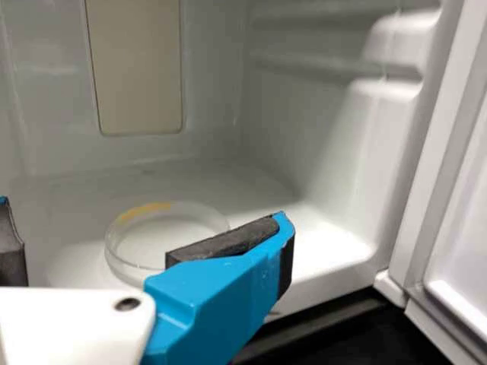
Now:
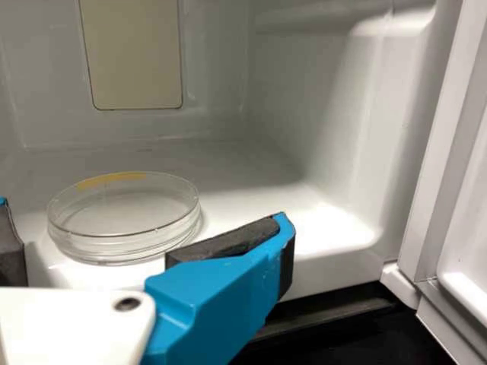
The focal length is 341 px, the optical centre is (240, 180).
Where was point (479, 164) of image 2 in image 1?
[456, 203]
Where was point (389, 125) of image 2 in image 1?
[384, 165]
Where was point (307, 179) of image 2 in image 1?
[306, 199]
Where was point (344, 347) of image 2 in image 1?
[348, 341]
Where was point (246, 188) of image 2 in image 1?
[254, 209]
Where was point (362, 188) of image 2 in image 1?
[359, 212]
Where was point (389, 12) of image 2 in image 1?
[383, 78]
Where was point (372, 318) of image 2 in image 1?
[369, 316]
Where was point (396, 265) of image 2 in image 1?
[387, 272]
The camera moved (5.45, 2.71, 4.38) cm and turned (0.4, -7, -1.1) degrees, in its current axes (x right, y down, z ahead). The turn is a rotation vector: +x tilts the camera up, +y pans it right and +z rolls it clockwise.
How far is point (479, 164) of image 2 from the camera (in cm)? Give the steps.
Match in image 1: (456, 203)
Lens distortion: small
Without the rotation = (456, 203) rotated by (-0.4, 7, 1.1) degrees = (519, 213)
Parallax in y = 213 - 164 = 49 px
Pixels from centre = 213 - 180 = 33 px
Depth = (focal length * move down - pixels from centre * move ahead) / parallax = (341 * 2.71 - 33 * 4.38) / 49 = (924.11 - 144.54) / 49 = 779.57 / 49 = 15.9 cm
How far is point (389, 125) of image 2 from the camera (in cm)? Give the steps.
Match in image 1: (384, 165)
Lens distortion: small
Without the rotation = (384, 165) rotated by (-0.4, 7, 1.1) degrees = (436, 170)
Parallax in x = 436 - 389 = 47 px
Pixels from centre = 436 - 240 = 196 px
Depth = (focal length * move right - pixels from centre * move ahead) / parallax = (341 * 5.45 - 196 * 4.38) / 47 = (1858.45 - 858.48) / 47 = 999.97 / 47 = 21.3 cm
